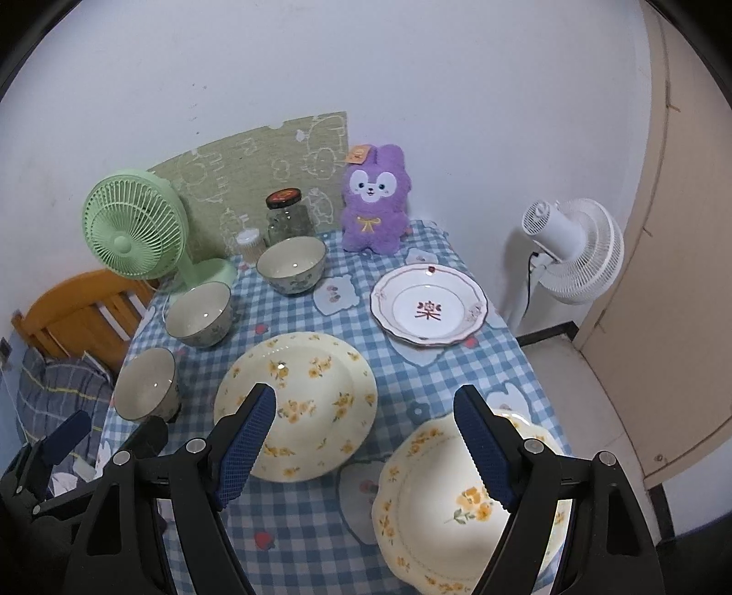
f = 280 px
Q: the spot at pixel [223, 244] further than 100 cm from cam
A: No.
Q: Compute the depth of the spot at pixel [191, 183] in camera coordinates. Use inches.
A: 18.9 in.
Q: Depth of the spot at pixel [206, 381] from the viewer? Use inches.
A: 15.0 in.
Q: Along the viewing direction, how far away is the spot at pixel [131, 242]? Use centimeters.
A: 32.0 cm.
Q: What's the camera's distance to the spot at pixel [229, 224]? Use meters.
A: 0.574 m.
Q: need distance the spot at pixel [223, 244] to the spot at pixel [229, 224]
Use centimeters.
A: 5.5 cm.
